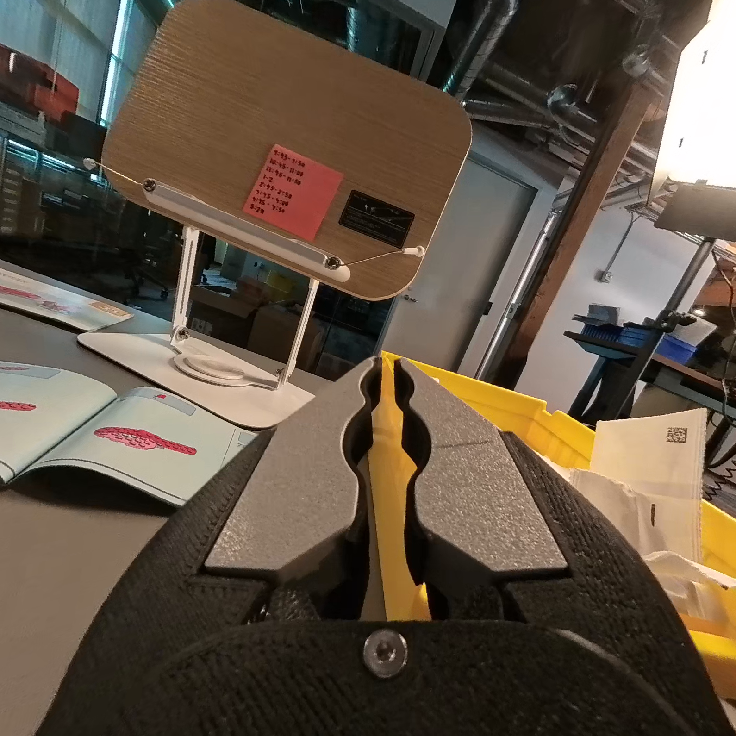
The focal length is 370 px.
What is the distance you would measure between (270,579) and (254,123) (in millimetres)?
459

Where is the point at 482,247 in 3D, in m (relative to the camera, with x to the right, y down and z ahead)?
(1.243, -1.258, 4.008)

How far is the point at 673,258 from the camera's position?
459.7 centimetres

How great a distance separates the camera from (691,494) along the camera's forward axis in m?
0.215

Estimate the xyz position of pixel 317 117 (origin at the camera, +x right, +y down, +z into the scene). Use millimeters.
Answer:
(-49, -255, 410)

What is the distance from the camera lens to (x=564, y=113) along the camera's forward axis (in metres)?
2.720

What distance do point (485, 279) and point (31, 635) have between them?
4.322 m

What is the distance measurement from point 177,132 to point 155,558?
0.462m

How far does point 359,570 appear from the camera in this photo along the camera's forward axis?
21.6cm

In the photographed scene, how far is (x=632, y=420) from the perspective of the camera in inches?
10.84

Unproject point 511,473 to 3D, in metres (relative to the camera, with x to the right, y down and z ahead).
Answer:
(0.032, 0.024, 0.080)

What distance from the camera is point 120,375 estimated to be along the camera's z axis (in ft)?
1.175

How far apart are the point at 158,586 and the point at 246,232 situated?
0.368 m

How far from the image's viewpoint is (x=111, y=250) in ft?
12.735

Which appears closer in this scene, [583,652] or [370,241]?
[583,652]

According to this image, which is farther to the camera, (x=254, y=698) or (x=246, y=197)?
(x=246, y=197)

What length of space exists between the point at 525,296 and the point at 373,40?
8.769 feet

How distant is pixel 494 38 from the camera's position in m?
2.495

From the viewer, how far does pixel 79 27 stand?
403.9 centimetres

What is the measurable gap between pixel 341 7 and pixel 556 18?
5.962ft

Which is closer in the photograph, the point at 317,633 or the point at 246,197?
the point at 317,633
